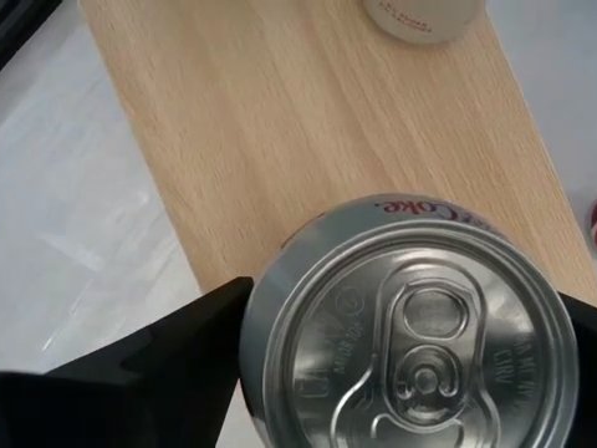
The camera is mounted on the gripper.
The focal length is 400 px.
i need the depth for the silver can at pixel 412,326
71 millimetres

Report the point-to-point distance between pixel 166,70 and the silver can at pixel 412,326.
174 millimetres

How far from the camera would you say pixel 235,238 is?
191 millimetres

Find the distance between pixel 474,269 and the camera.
71 millimetres

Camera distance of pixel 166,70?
195 millimetres

